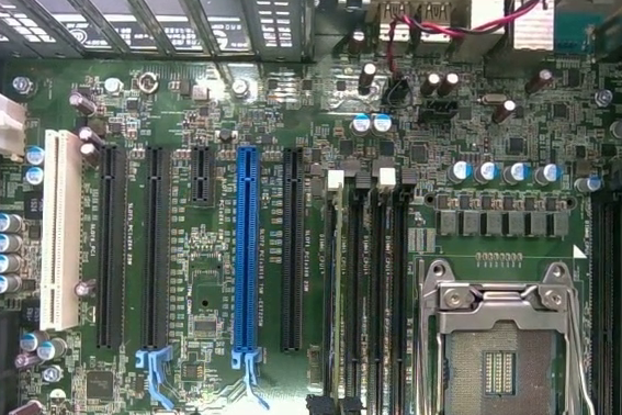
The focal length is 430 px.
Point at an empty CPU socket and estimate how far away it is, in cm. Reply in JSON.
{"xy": [501, 367], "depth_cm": 19.6}
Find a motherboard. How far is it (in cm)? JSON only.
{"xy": [217, 102], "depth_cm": 19.9}
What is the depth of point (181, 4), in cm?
15.7
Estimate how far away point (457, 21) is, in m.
0.184
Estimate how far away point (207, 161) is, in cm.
19.5
